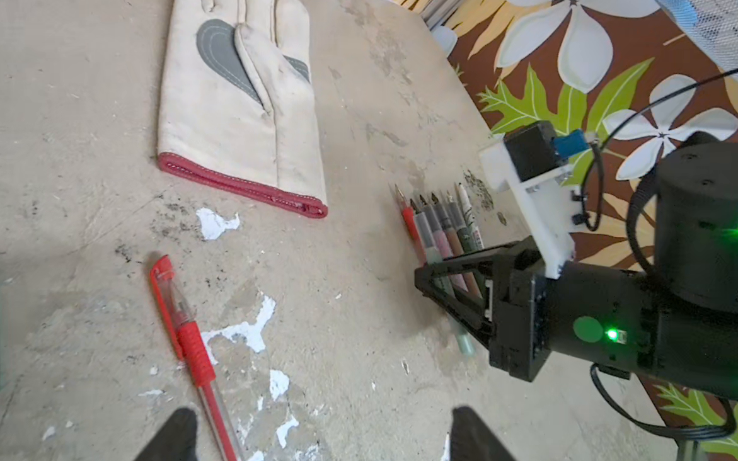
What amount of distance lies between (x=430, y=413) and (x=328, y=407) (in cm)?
9.2

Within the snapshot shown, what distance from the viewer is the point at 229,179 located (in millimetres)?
269

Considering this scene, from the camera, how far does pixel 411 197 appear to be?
43.3 centimetres

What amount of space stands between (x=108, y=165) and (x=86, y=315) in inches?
3.20

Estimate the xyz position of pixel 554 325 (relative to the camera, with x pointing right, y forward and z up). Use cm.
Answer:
(11.2, 28.1, -5.4)

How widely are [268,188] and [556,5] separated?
24.43 inches

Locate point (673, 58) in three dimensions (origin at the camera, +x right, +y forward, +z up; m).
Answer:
(0.407, 0.605, 0.220)

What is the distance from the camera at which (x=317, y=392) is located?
259mm

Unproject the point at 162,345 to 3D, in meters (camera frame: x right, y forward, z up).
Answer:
(-0.104, 0.207, -0.053)

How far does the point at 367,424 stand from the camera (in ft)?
0.902

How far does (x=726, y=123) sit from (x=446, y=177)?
37.6 centimetres

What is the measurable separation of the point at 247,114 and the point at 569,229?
23.2cm

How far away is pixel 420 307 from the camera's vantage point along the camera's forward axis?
0.365 metres

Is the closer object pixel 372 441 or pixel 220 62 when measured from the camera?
pixel 372 441

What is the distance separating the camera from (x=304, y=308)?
10.94 inches

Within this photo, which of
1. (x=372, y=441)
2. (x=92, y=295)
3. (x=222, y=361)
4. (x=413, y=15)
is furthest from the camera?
(x=413, y=15)

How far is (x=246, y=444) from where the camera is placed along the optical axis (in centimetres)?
21.7

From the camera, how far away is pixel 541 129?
0.277 m

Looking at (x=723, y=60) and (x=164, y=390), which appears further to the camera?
(x=723, y=60)

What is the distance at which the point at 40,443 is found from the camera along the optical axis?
0.524 feet

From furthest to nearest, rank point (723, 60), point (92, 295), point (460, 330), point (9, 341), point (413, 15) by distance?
point (413, 15) → point (723, 60) → point (460, 330) → point (92, 295) → point (9, 341)

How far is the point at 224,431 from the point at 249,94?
22.2cm

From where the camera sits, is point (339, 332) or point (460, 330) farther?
point (460, 330)
